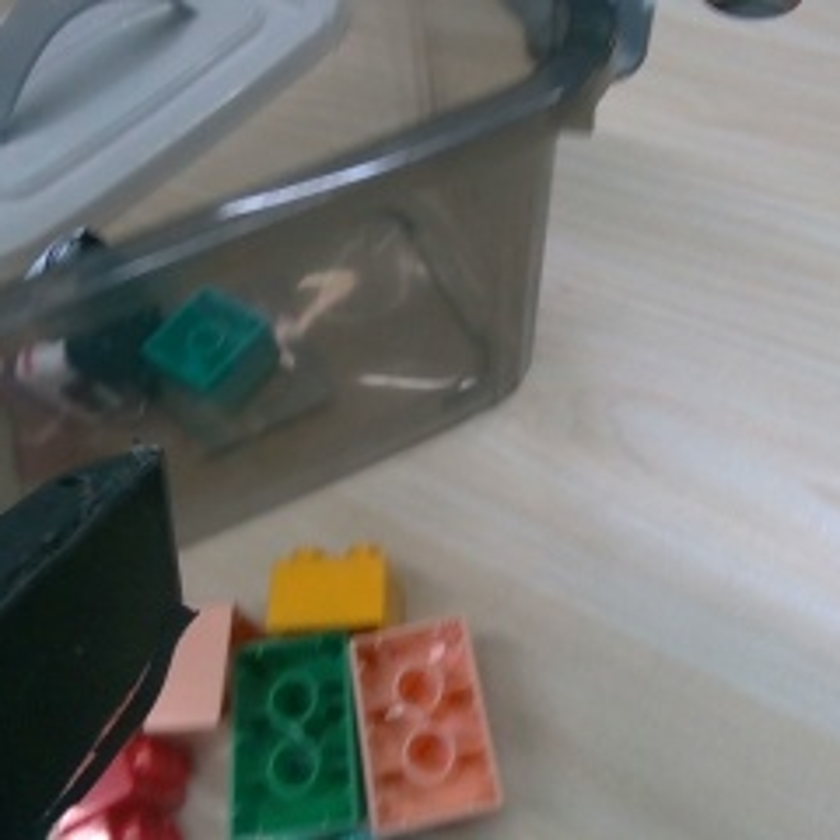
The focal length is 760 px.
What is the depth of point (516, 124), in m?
0.14
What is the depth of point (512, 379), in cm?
25.0
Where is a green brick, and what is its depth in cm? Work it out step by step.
Pixel: (295, 761)
Endpoints: (236, 736), (355, 736)
Span in pixels = 355 - 236 = 119 px
True span ~ 3.1 cm
Distance = focal length * true span / span in pixels = 760 * 3.1 / 119 = 19.8 cm
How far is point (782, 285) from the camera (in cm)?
28.1
